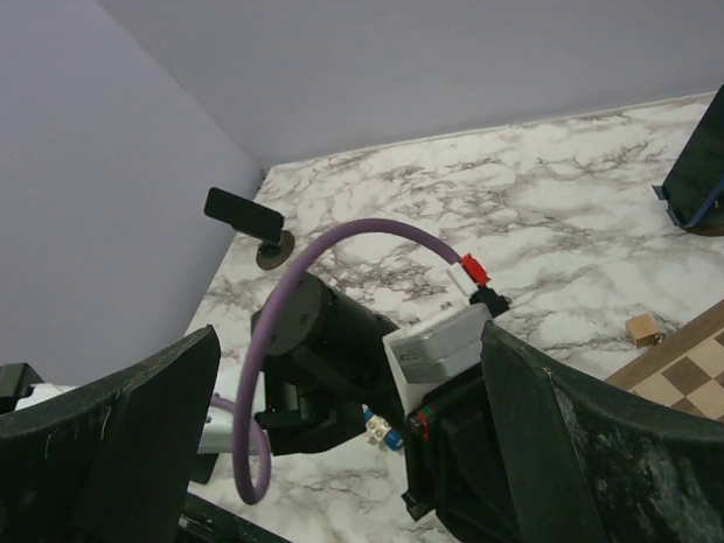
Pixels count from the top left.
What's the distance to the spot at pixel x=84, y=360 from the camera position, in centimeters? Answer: Around 82.4 centimeters.
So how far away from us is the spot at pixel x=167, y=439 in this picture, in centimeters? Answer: Around 10.9 centimeters.
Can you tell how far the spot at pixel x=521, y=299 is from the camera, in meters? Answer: Around 0.605 meters.
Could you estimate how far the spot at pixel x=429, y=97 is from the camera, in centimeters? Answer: Around 80.8 centimeters.
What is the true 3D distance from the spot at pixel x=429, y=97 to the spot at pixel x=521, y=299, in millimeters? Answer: Around 411 millimeters.
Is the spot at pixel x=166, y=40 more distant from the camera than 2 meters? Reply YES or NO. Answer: NO.
